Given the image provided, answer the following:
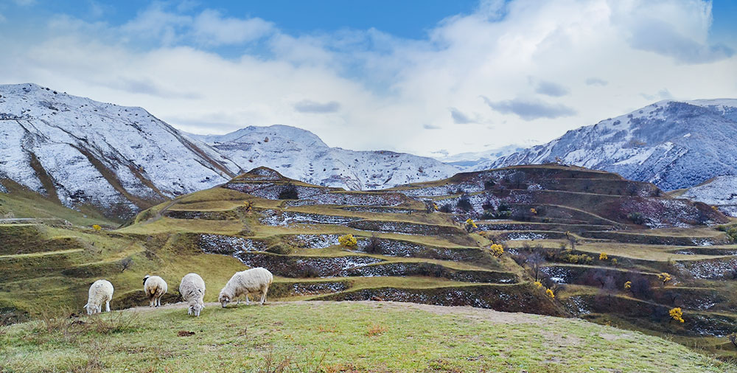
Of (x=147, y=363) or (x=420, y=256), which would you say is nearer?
(x=147, y=363)

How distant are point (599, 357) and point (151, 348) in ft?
55.6

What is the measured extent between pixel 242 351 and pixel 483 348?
9.23 meters

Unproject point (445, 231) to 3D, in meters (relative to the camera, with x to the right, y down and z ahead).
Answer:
(14.10, 8.16, 64.88)

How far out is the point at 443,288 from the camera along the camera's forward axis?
43.7m

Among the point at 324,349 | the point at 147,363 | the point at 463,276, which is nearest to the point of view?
the point at 147,363

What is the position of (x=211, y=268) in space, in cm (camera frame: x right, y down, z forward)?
(-1868, 976, 4206)

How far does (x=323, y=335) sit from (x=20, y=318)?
24164 mm

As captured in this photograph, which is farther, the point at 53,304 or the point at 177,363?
the point at 53,304

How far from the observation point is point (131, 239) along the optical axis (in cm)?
4156

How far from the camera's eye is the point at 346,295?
39.4 metres

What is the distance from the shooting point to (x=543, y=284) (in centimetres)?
5712

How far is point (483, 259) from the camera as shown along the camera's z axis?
2124 inches

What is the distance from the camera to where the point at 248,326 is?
16875 mm

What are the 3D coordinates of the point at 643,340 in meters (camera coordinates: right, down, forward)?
(13.38, 7.50, 17.22)

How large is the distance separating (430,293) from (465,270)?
8.78 meters

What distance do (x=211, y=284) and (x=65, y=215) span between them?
67.7 metres

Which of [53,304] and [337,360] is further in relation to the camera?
[53,304]

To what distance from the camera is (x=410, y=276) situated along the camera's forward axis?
4756 centimetres

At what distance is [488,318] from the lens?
20766 mm

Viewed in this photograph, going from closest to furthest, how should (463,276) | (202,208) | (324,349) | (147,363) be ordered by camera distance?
1. (147,363)
2. (324,349)
3. (463,276)
4. (202,208)

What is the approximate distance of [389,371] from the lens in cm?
1089

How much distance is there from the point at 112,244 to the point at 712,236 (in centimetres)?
10396
